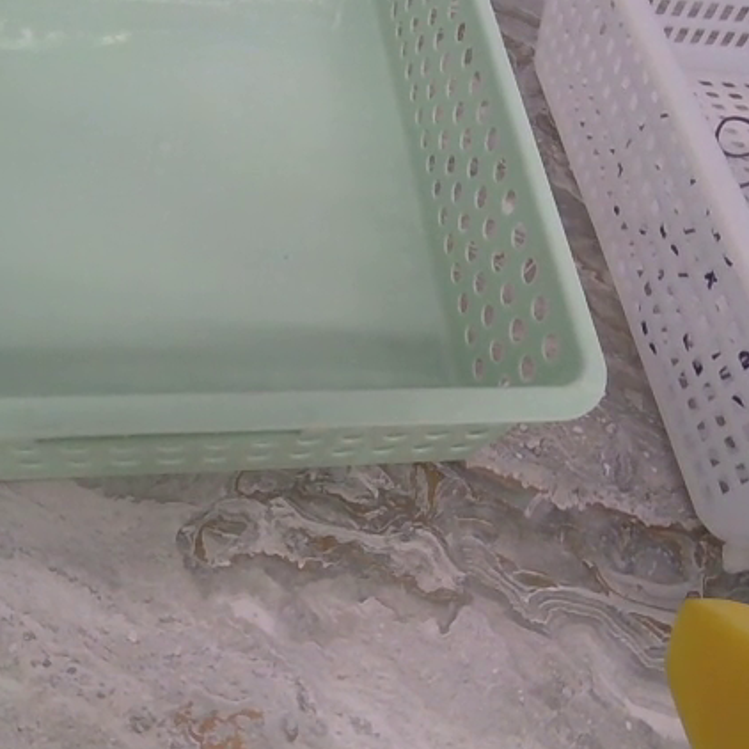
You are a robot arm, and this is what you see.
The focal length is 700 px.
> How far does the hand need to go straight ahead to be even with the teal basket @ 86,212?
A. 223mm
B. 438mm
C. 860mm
A. 223mm
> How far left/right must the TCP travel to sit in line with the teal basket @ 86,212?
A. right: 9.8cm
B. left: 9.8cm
B. left: 9.8cm
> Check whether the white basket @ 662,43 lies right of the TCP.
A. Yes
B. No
A. Yes
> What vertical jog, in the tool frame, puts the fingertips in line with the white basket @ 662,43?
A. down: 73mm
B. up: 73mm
B. up: 73mm
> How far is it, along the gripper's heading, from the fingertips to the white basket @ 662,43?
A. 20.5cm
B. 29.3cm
A. 20.5cm
